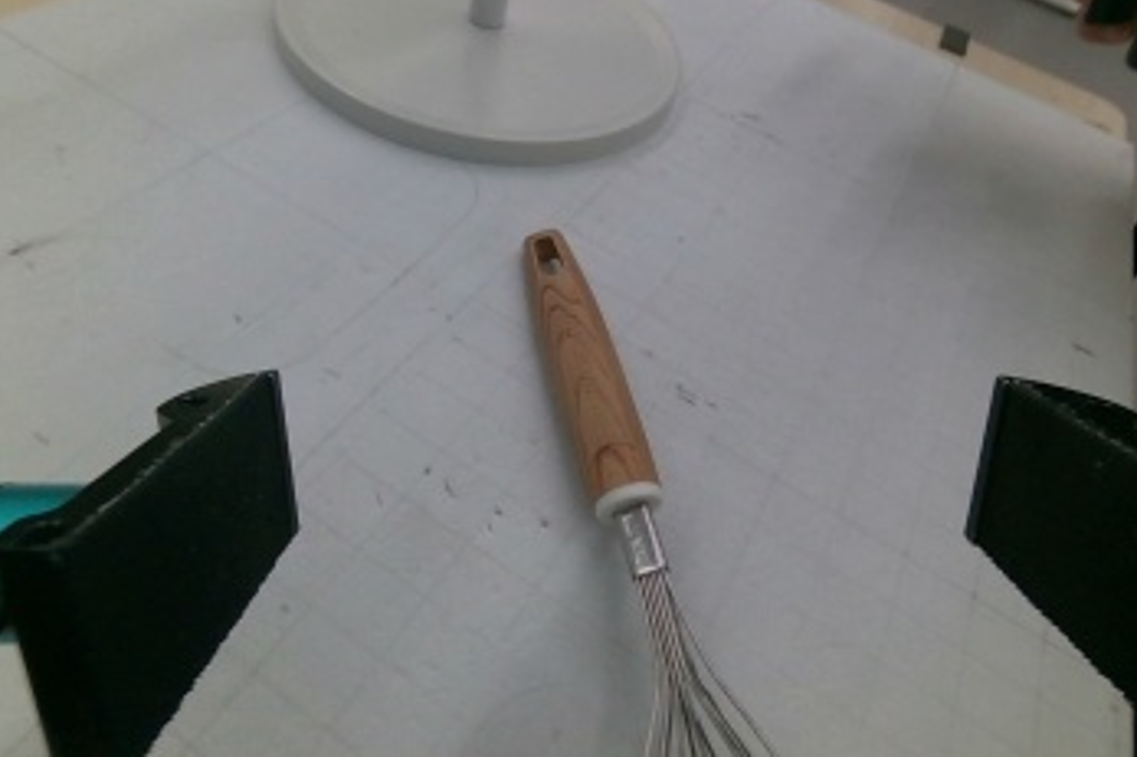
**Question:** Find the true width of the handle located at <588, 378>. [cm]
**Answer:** About 2.1 cm, judging by the image.

